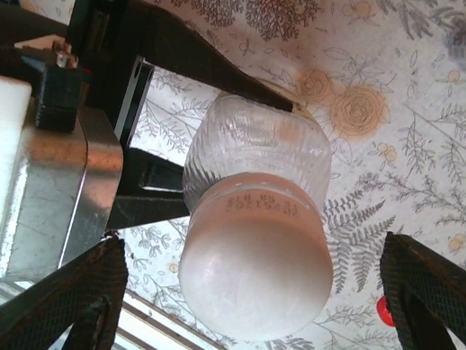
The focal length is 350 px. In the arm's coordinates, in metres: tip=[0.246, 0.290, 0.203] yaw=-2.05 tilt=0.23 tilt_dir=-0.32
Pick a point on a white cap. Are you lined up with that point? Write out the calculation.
White cap: at (255, 277)
Spot straight below the gripper: (255, 254)
Gap right in the image: about 0.000 m
Gap up in the image: about -0.001 m
Image right, in the arm's axes = (cos(yaw), sin(yaw)) = (cos(-2.05), sin(-2.05)) = (-0.461, -0.887)
Image up, in the arm's axes = (-sin(yaw), cos(yaw)) = (0.887, -0.461)
Move = gap right * image right + gap up * image up = 0.000 * (-0.461, -0.887) + (-0.001) * (0.887, -0.461) = (-0.001, 0.000) m
Goal = tip + move = (0.246, 0.290) + (-0.001, 0.000) = (0.245, 0.290) m
Length of the move = sqrt((-0.001)^2 + 0.000^2) = 0.001 m
Lined up (within 0.02 m)? 0.001 < 0.02, so yes
